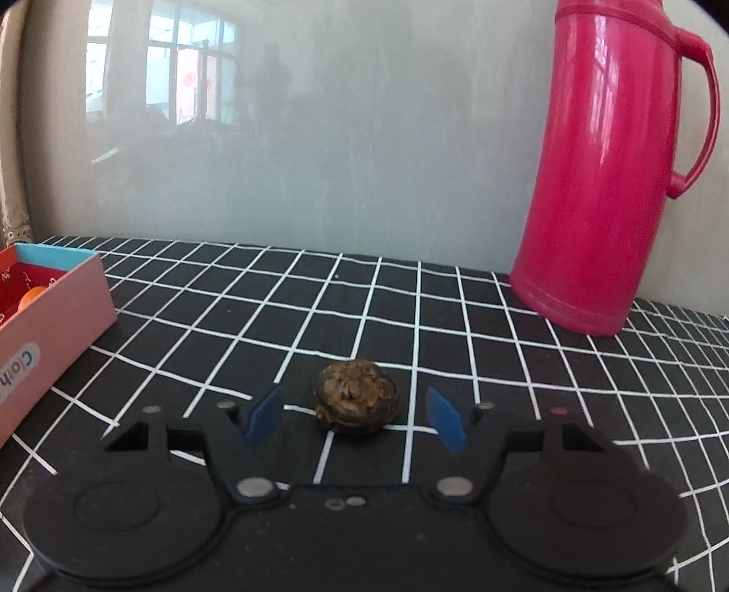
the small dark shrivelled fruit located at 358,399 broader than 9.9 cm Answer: no
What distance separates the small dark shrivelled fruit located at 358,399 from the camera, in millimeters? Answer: I'd say 157 mm.
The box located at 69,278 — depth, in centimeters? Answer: Close to 16.5 cm.
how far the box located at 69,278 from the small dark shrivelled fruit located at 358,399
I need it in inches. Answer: About 8.0 in, straight-line.
